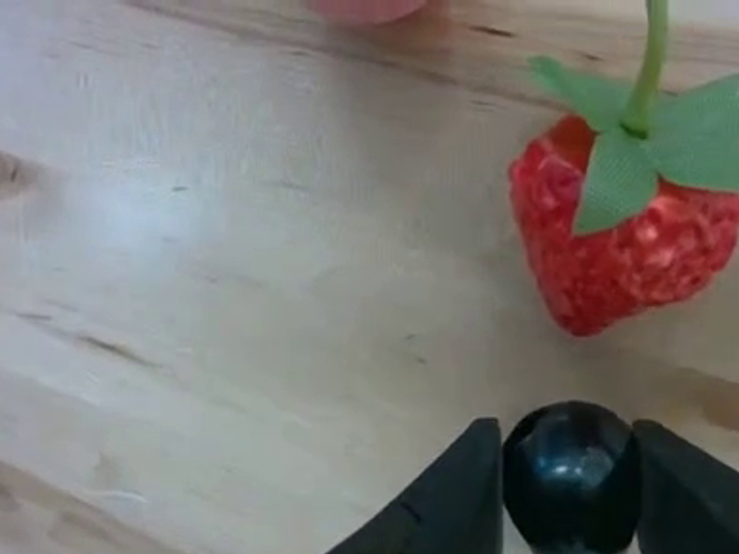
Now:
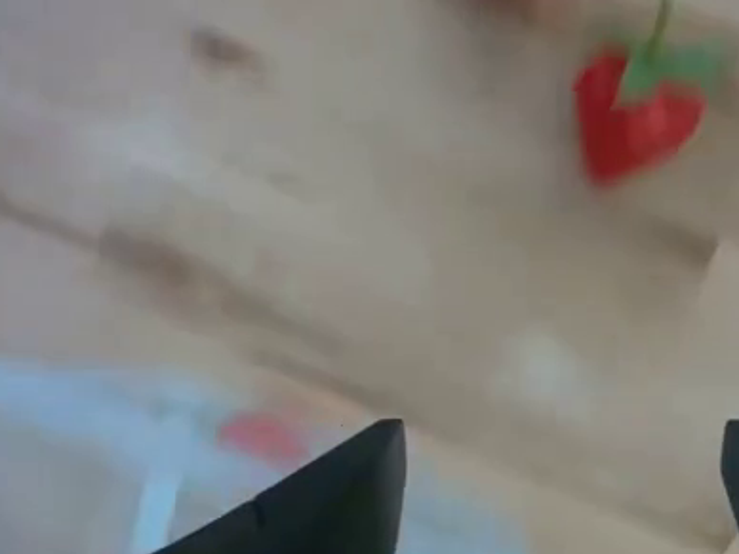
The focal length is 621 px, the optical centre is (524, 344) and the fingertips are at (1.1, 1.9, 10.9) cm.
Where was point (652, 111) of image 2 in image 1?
[646, 234]
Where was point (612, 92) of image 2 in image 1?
[570, 207]
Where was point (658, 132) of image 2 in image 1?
[661, 263]
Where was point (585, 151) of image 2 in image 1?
[544, 288]
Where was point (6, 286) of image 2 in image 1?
out of view
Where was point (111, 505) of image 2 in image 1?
out of view
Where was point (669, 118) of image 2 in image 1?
[678, 244]
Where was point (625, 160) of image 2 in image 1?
[612, 302]
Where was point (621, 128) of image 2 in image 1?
[597, 258]
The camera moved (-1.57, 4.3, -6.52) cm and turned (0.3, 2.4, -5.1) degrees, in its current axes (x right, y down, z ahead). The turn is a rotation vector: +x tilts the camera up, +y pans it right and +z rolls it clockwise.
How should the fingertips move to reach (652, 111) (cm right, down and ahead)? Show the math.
In image 1: (646, 234)
Lens distortion: small
With the camera's turn undone = (646, 234) rotated by (-0.3, -2.4, 5.1) degrees = (628, 248)
Parallax in y = 248 − 111 = 137 px
Pixels from centre = 248 − 344 = -96 px
Depth = (focal length × move down − pixels from centre × move ahead) ÷ parallax = (621 × 4.3 − (-96) × (-6.52)) ÷ 137 = (2670.3 − 625.92) ÷ 137 = 2044.38 ÷ 137 = 14.9 cm
Right of the camera = (x − centre x) × depth ÷ focal length = (652 − 524) × 14.9 ÷ 621 = 3.1 cm
Down from the camera = (y − centre y) × depth ÷ focal length = (111 − 344) × 14.9 ÷ 621 = -5.6 cm
Offset = (right, down, depth) − fingertips = (3.1, -5.6, 14.9) − (1.1, 1.9, 10.9) = (2.0, -7.5, 4.0) cm
Between the fingers? no
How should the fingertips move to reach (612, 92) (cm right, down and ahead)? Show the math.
In image 1: (570, 207)
Lens distortion: small
With the camera's turn undone = (570, 207) rotated by (-0.3, -2.4, 5.1) degrees = (556, 214)
Parallax in y = 214 − 92 = 122 px
Pixels from centre = 214 − 344 = -130 px
Depth = (focal length × move down − pixels from centre × move ahead) ÷ parallax = (621 × 4.3 − (-130) × (-6.52)) ÷ 122 = (2670.3 − 847.6) ÷ 122 = 1822.7 ÷ 122 = 14.9 cm
Right of the camera = (x − centre x) × depth ÷ focal length = (612 − 524) × 14.9 ÷ 621 = 2.1 cm
Down from the camera = (y − centre y) × depth ÷ focal length = (92 − 344) × 14.9 ÷ 621 = -6.0 cm
Offset = (right, down, depth) − fingertips = (2.1, -6.0, 14.9) − (1.1, 1.9, 10.9) = (1.0, -7.9, 4.0) cm
Between the fingers? no
